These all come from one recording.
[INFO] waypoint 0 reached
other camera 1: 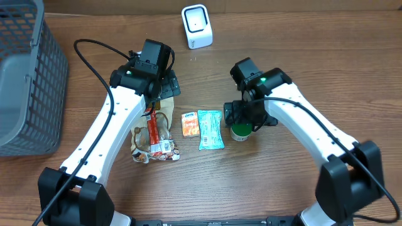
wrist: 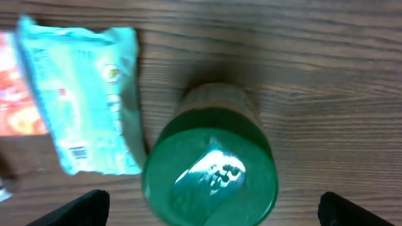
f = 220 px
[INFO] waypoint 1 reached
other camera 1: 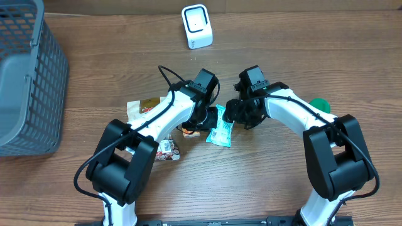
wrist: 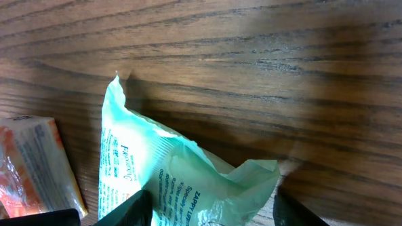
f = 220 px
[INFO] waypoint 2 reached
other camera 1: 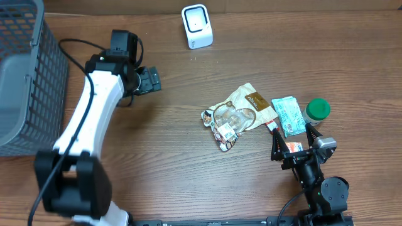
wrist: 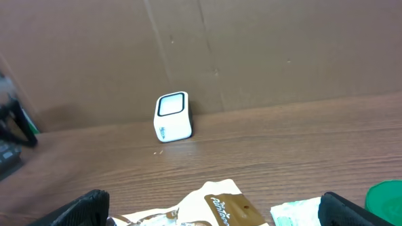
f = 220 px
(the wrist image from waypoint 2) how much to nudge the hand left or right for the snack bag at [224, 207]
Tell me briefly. Just about 11 millimetres right.
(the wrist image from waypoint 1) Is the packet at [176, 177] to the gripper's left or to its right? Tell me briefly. Left, I think.
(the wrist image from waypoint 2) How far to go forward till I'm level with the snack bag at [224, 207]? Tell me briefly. 150 millimetres more.
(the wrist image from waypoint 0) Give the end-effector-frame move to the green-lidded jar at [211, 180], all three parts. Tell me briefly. 2 millimetres left, 7 millimetres up and 6 millimetres forward.
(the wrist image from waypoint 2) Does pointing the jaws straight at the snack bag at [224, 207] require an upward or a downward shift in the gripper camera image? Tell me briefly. Go down.
